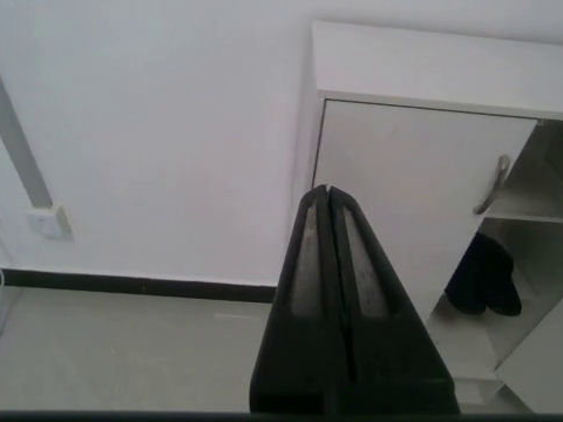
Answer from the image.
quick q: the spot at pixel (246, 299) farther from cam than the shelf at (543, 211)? yes
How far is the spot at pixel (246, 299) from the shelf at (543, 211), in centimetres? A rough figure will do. 72 centimetres
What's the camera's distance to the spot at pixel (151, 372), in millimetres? 905 millimetres
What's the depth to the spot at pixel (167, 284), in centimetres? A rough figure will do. 101 centimetres
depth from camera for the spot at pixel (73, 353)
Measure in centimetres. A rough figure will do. 93 centimetres
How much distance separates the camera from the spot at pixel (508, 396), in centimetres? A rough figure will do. 92 centimetres
